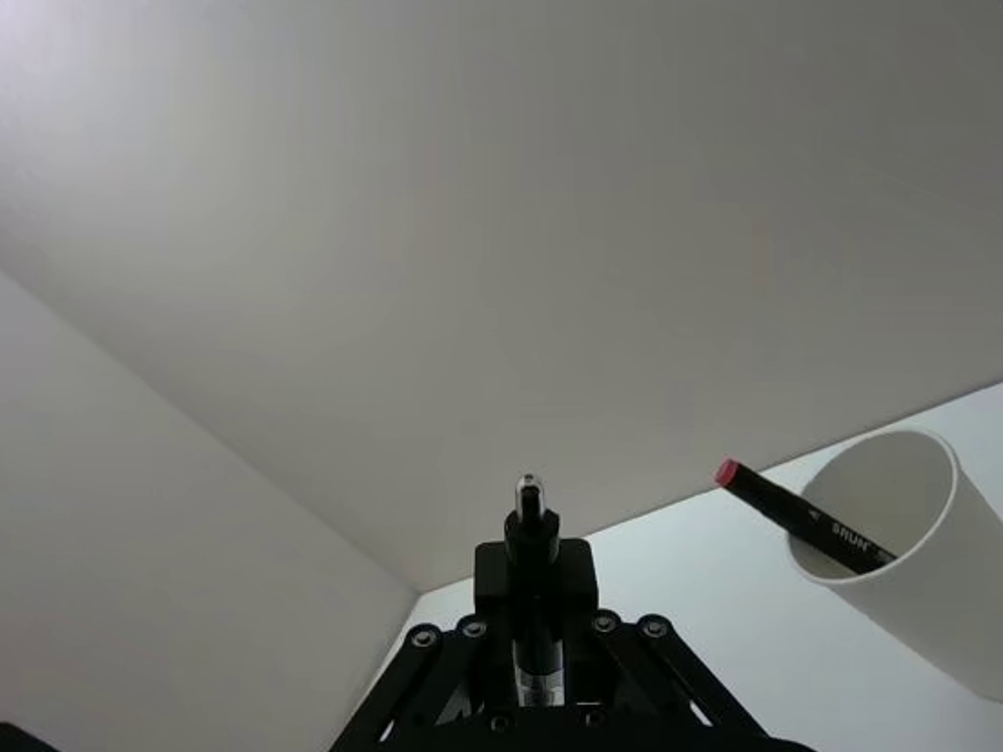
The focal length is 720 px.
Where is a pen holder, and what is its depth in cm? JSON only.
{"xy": [929, 567], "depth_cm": 29.2}
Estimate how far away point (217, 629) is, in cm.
87.9
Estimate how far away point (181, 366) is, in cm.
90.2
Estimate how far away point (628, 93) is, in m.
0.448
